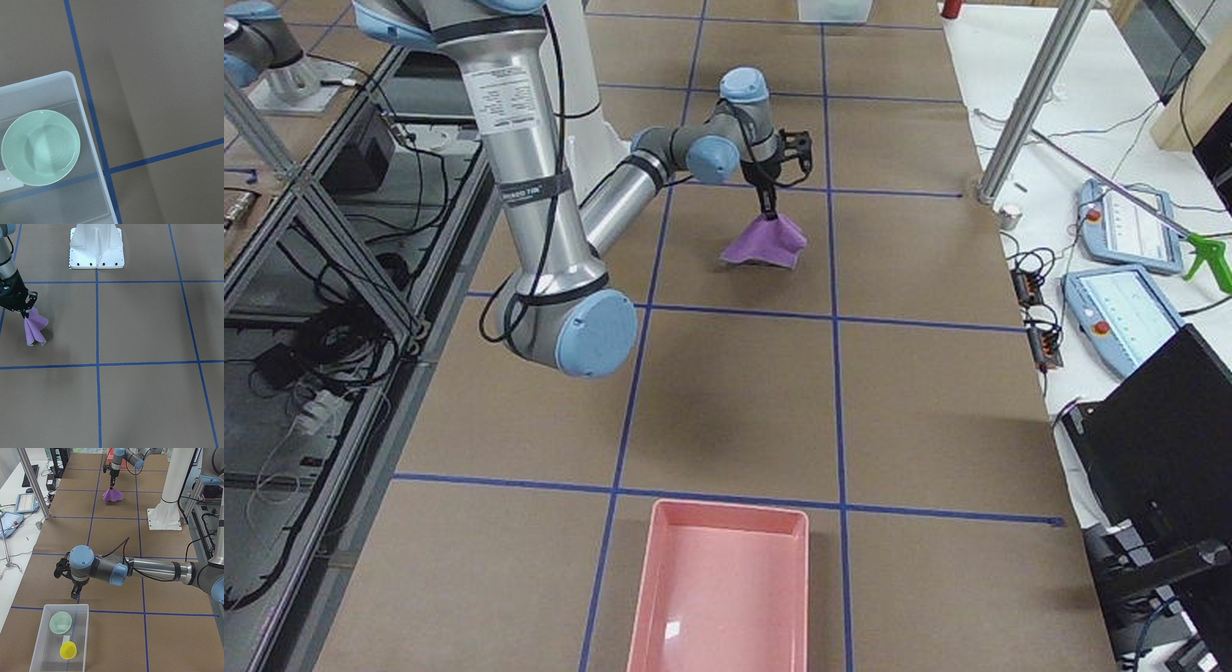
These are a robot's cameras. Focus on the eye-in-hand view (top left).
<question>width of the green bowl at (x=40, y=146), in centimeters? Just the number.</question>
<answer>12.0</answer>
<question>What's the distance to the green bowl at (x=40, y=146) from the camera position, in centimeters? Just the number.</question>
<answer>40.4</answer>
